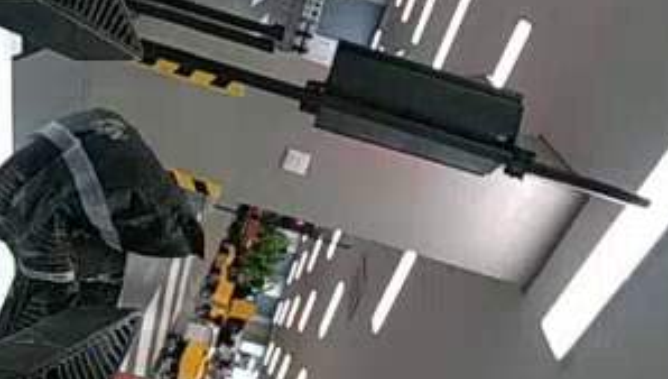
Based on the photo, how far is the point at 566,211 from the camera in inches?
106.14

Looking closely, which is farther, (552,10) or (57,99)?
(552,10)

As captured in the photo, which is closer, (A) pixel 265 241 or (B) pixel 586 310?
(B) pixel 586 310

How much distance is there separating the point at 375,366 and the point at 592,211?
3.311 m

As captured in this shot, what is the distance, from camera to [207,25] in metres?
2.338

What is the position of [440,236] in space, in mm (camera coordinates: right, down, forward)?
(601, 266, 2791)

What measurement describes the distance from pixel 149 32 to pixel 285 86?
53.36 inches

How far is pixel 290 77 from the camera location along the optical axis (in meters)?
2.722

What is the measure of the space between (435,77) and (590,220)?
138.9cm

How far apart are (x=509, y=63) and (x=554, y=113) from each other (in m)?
1.111

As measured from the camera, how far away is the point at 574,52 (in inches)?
128.11

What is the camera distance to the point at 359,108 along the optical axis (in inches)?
66.27

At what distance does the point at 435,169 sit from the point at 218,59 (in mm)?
1309

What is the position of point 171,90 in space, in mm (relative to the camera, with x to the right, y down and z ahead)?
(-838, -510, 2453)

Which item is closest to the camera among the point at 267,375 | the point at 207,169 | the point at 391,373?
the point at 207,169

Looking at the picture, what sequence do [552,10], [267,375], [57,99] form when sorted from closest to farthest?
[57,99] < [552,10] < [267,375]

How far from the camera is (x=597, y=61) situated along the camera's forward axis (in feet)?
9.677

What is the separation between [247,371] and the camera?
929.5 cm

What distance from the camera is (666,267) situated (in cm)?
198.9

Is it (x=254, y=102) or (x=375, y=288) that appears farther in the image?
(x=375, y=288)

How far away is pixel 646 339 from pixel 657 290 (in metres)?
0.202

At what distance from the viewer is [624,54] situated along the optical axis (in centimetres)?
271.1

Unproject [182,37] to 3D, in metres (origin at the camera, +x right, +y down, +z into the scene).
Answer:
(-0.845, -0.853, 2.654)
